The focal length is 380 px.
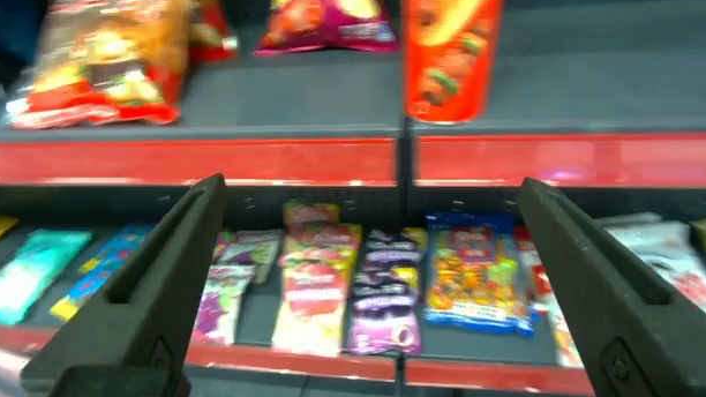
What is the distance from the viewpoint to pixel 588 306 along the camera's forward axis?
0.088 meters

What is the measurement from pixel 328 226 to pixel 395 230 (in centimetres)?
13.7

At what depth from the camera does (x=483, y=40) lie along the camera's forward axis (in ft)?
0.861

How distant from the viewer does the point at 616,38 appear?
15.46 inches

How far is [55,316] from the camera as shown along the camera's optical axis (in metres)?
0.661

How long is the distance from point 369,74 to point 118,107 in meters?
0.245

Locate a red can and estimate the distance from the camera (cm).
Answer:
(451, 61), 26.8 cm

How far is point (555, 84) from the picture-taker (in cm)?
32.0

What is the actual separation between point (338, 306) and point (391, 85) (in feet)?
1.293

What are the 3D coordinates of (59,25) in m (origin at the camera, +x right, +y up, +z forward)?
(-0.308, 0.181, 0.387)

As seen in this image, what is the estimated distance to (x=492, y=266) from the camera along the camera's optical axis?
64.2 cm

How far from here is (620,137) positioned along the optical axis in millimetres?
263

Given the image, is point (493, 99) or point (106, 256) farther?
point (106, 256)

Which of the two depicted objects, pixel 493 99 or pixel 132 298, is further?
pixel 493 99

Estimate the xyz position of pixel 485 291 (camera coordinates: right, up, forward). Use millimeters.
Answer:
(216, -152, 608)

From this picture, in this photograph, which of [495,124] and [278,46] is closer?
[495,124]

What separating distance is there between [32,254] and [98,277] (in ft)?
0.527

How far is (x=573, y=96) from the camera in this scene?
0.300 metres
